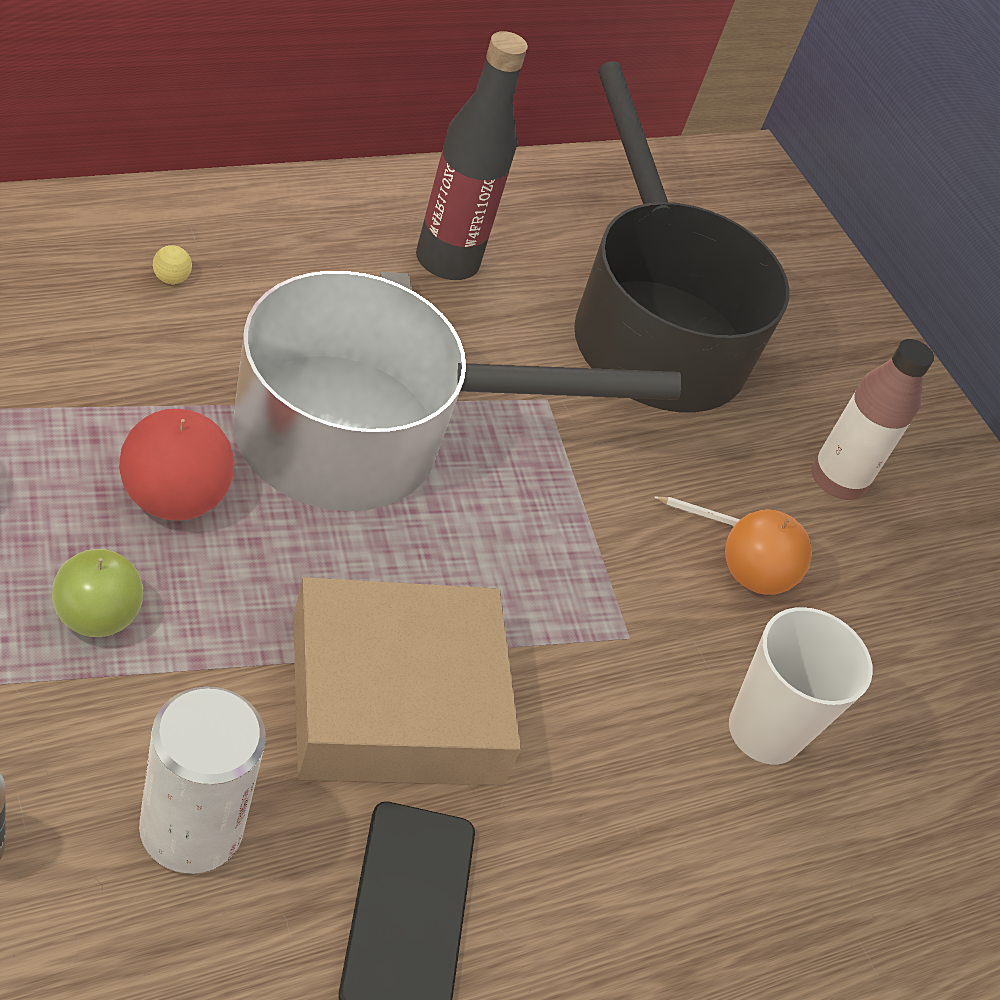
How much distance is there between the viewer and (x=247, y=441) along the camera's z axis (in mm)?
1197

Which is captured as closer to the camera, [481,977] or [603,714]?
[481,977]

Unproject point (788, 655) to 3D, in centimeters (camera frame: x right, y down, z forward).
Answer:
(21.2, 11.4, 114.7)

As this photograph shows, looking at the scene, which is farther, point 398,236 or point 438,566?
point 398,236

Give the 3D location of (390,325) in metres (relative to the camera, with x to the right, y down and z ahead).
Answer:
(-0.089, -0.142, 1.268)

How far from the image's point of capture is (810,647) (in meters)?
1.138

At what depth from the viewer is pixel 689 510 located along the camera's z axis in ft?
4.219

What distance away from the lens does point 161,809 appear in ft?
3.065

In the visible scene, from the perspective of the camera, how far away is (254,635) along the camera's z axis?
1.111 metres

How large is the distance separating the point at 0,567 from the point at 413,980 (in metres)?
0.409

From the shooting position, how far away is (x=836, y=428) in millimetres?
1317

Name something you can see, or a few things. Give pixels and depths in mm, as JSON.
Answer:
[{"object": "pot", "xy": [676, 284], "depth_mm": 1464}, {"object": "bottle", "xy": [473, 167], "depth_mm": 1310}]

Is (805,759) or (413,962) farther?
(805,759)

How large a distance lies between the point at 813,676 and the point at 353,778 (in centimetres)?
34.8

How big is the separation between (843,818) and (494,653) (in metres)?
0.285

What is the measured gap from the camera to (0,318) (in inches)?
49.06

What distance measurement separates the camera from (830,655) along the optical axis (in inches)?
44.54

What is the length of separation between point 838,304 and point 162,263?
2.125ft
